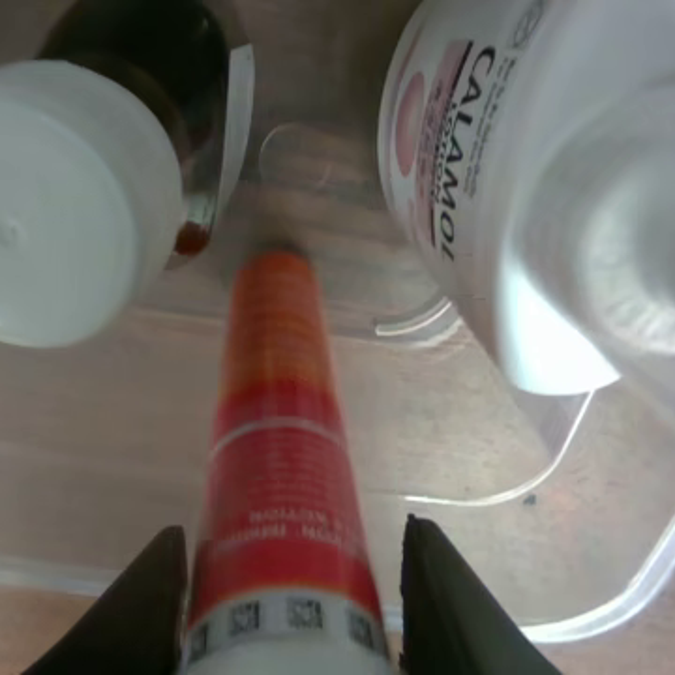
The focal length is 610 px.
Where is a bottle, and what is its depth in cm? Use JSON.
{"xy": [55, 177], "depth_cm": 6.2}
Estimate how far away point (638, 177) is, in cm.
6.1
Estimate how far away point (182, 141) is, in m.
0.09
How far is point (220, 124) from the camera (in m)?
0.11
